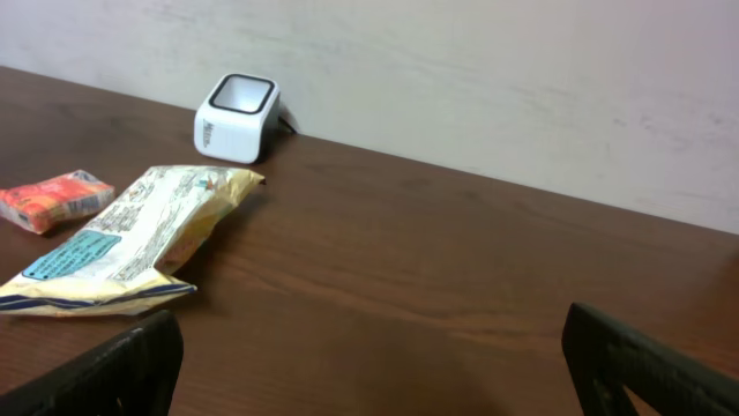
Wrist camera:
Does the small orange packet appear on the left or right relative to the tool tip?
left
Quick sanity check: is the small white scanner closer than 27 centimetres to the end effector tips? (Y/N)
N
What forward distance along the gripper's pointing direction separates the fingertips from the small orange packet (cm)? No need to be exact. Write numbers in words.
twenty-three centimetres
